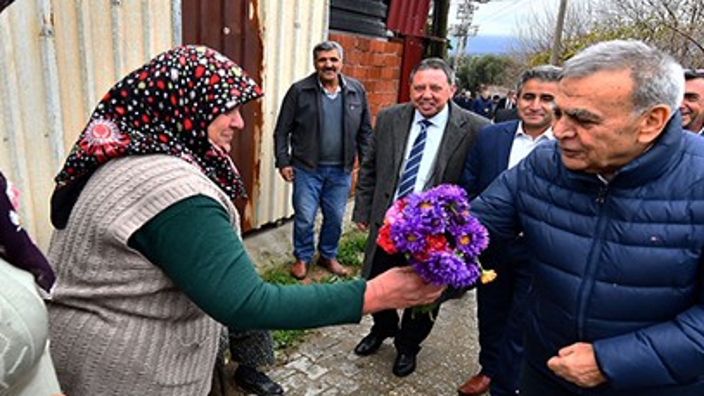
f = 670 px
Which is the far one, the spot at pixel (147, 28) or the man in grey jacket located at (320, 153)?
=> The man in grey jacket located at (320, 153).
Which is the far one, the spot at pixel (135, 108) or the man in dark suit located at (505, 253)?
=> The man in dark suit located at (505, 253).
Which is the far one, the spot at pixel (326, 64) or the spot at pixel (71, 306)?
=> The spot at pixel (326, 64).
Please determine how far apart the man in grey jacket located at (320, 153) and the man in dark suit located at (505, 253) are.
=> Approximately 6.5 feet.
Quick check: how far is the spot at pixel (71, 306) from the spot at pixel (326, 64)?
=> Approximately 10.9 feet.
